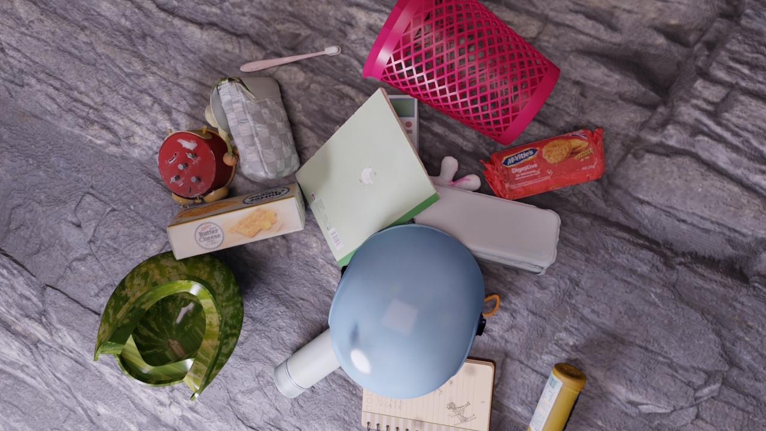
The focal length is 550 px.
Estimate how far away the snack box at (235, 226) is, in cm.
89.5
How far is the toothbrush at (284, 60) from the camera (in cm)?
90.1
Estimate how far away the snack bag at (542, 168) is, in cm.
80.7
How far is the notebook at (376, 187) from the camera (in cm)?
84.0
